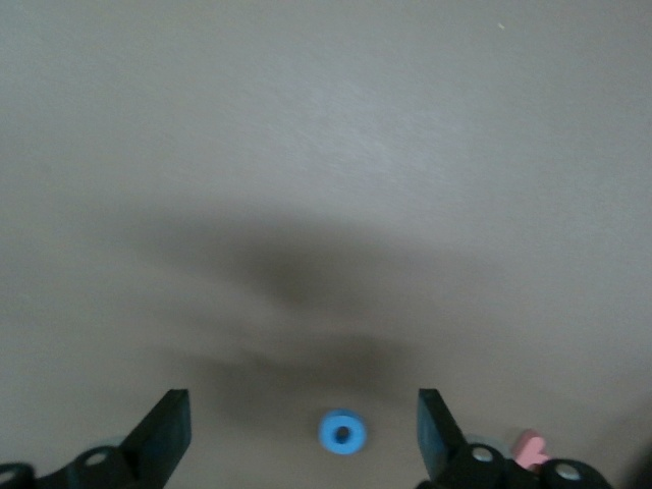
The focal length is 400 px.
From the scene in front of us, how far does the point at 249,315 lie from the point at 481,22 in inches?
7.74

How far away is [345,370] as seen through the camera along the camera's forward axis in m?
0.226

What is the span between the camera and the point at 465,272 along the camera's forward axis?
0.714 feet

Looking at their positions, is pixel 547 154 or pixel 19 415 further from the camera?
pixel 19 415

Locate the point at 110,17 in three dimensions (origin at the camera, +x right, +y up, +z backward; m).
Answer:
(-0.112, 0.118, -0.200)

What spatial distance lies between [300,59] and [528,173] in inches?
5.29

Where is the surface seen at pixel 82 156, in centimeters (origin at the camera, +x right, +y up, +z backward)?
(-13.3, 5.0, -21.0)

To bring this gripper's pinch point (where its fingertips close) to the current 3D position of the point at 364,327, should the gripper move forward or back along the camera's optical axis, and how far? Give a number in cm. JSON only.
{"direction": "forward", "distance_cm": 5.8}

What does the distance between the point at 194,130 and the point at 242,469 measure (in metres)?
0.197

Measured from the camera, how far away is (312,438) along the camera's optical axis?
23.2 centimetres

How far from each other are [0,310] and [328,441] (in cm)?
20.2

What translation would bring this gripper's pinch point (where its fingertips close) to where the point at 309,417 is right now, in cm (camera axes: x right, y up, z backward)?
(-0.1, -3.6, -6.6)

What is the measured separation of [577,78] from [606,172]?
5.2cm

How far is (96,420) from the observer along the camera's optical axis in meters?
0.232

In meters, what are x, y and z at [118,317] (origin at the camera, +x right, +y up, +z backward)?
(-0.120, -0.039, -0.223)

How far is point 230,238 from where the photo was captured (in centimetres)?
21.6

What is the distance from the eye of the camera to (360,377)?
22.6 cm

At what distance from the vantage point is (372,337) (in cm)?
22.3

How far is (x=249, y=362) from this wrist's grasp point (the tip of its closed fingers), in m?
0.071

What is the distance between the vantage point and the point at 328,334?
0.223 meters

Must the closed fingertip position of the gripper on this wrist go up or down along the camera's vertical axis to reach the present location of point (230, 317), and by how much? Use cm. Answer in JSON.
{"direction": "up", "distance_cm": 2.4}

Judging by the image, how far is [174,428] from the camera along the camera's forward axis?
13.6 cm

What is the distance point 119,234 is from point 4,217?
6.4 centimetres

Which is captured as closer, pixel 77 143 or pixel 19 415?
pixel 77 143

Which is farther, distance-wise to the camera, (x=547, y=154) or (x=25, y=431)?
(x=25, y=431)
